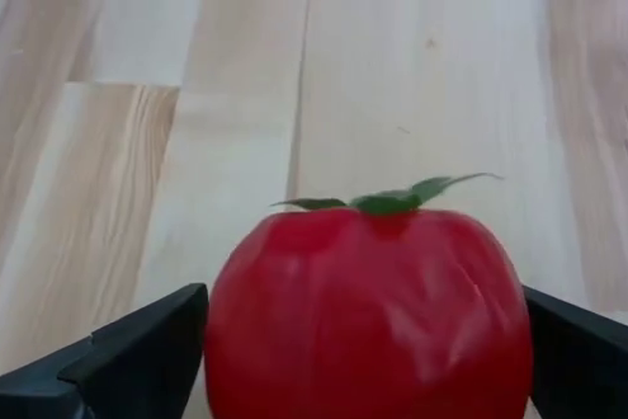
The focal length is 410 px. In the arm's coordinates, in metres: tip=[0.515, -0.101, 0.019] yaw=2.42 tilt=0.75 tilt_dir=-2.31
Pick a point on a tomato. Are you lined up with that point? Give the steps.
Tomato: at (368, 347)
Where the gripper would land, going straight down: (352, 304)
Error right in the picture ~ -0.002 m
Error up in the picture ~ -0.016 m
Picture right, in the arm's axes = (cos(yaw), sin(yaw)) = (cos(2.42), sin(2.42)) = (-0.751, 0.661)
Picture up, in the arm's axes = (-sin(yaw), cos(yaw)) = (-0.661, -0.751)
Move = error right * picture right + error up * picture up = -0.002 * (-0.751, 0.661) + (-0.016) * (-0.661, -0.751) = (0.012, 0.011) m
Goal = tip + move = (0.515, -0.101) + (0.012, 0.011) = (0.527, -0.090) m
Length of the move = sqrt(0.012**2 + 0.011**2) = 0.016 m
Lined up (within 0.02 m)? 0.016 < 0.02, so yes
